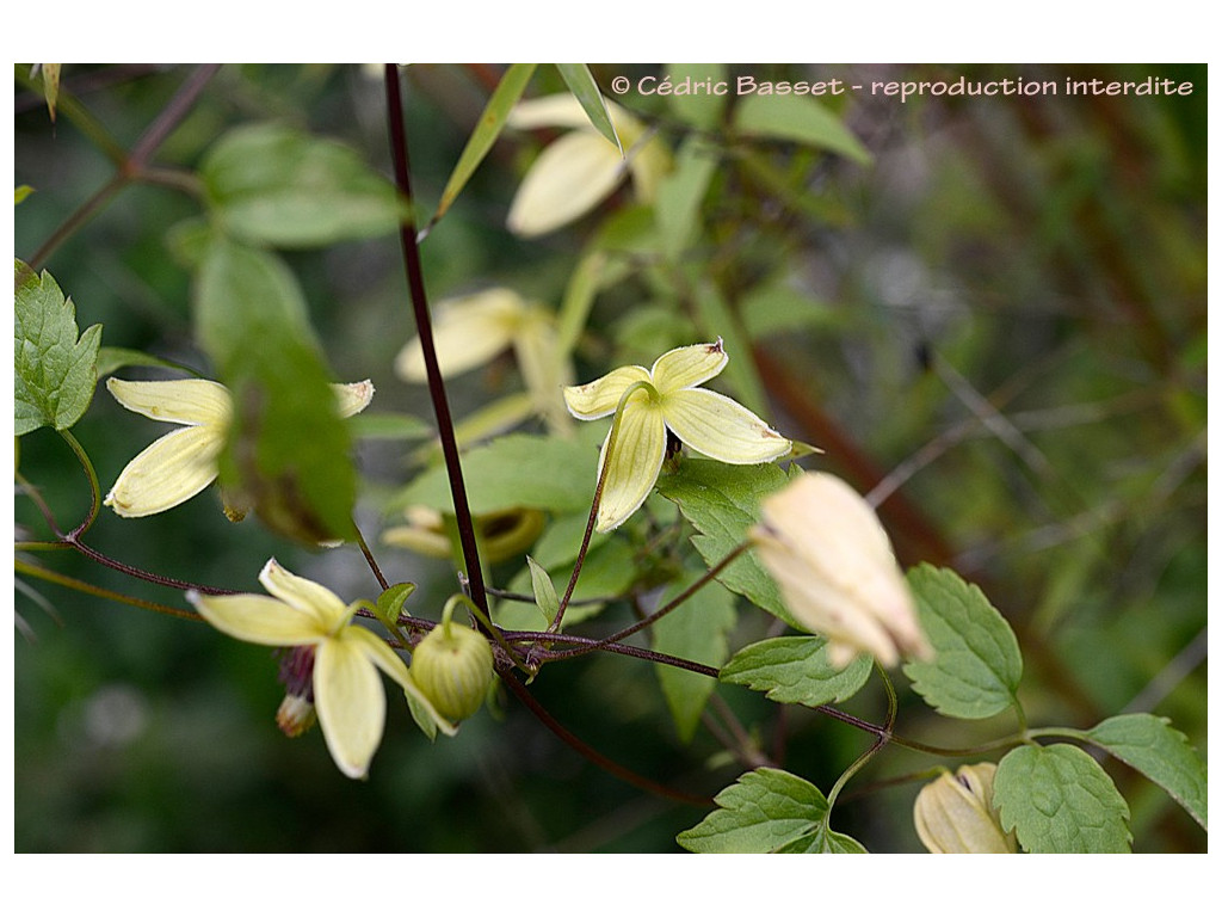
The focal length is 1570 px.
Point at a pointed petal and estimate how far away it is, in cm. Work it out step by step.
Pixel: (349, 702)
Opposite edges: (340, 632), (358, 776)
Size in the image = sqrt((358 - 340)^2 + (776 - 632)^2) = 145 px
True size: about 2.5 cm
Depth = focal length * true size / size in the image = 1570 * 2.5 / 145 = 27.1 cm
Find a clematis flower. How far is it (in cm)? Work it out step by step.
Pixel: (332, 657)
Opposite edges: (187, 594), (454, 732)
Size in the image = sqrt((454 - 187)^2 + (732 - 594)^2) = 301 px
True size: about 5.1 cm
Depth = focal length * true size / size in the image = 1570 * 5.1 / 301 = 26.6 cm
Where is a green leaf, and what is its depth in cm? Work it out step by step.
Pixel: (273, 397)
Opposite edges: (230, 245), (318, 541)
Size in the image = sqrt((318 - 230)^2 + (541 - 245)^2) = 309 px
True size: about 4.5 cm
Depth = focal length * true size / size in the image = 1570 * 4.5 / 309 = 22.9 cm
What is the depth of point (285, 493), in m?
0.231
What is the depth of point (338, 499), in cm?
23.2
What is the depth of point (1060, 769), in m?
0.302
